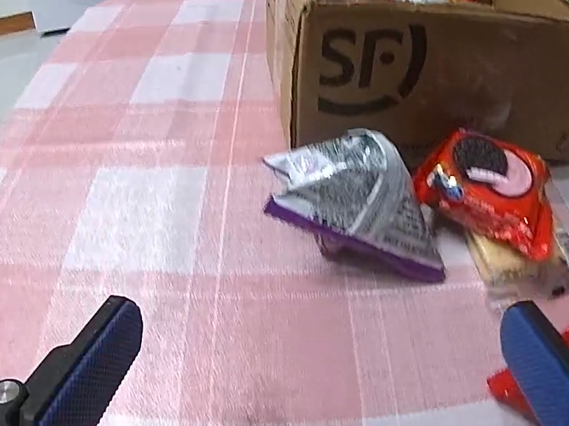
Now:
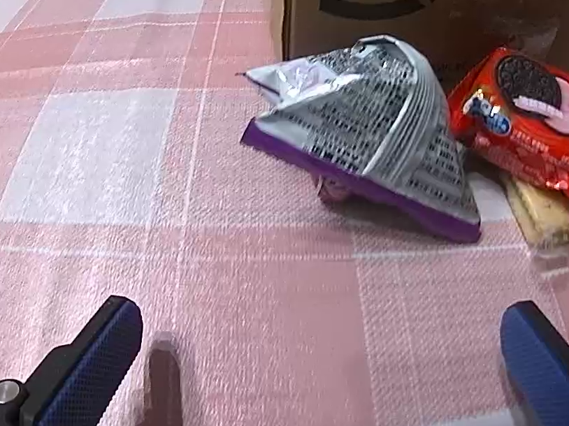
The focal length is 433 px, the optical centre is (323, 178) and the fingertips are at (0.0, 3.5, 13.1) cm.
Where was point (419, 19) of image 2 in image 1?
[394, 112]
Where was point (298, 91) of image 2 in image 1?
[302, 175]
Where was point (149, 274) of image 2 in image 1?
[193, 308]
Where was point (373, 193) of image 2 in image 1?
[359, 247]
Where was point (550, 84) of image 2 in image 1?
[498, 157]
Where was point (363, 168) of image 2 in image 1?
[350, 230]
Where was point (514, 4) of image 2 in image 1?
[471, 94]
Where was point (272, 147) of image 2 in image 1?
[285, 215]
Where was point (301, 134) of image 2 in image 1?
[305, 206]
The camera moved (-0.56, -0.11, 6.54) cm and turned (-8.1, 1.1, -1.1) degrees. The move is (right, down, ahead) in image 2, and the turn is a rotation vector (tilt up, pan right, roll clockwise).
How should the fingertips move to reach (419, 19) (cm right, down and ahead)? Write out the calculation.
Match in image 1: (394, 112)
Lens distortion: too large to triangulate
Estimated depth ≈ 19.8 cm
Right of the camera ≈ 4.7 cm
Down from the camera ≈ -7.8 cm
From the fingertips = (right, down, depth) - fingertips = (4.7, -7.8, 19.8) - (0.0, 3.5, 13.1) = (4.7, -11.3, 6.7) cm
Would closing now pinch that exact spot? no
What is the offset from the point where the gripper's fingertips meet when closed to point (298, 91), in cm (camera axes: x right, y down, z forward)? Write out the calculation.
Match in image 1: (302, 175)
Lens distortion: small
Corrected for the turn = (302, 175) rotated by (8.1, -1.1, 1.1) degrees = (294, 113)
Parallax in y = 113 - 91 = 22 px
Pixels from centre = 113 - 178 = -65 px
Depth = (focal length * move down - pixels from centre * move ahead) / parallax = (433 * (-0.11) - (-65) * 6.54) / 22 = (-47.63 - (-425.1)) / 22 = 377.47 / 22 = 17.2 cm
Right of the camera = (x - centre x) * depth / focal length = (298 - 323) * 17.2 / 433 = -1.0 cm
Down from the camera = (y - centre y) * depth / focal length = (91 - 178) * 17.2 / 433 = -3.5 cm
From the fingertips = (right, down, depth) - fingertips = (-1.0, -3.5, 17.2) - (0.0, 3.5, 13.1) = (-1.0, -7.0, 4.1) cm
Would closing now pinch that exact spot? no
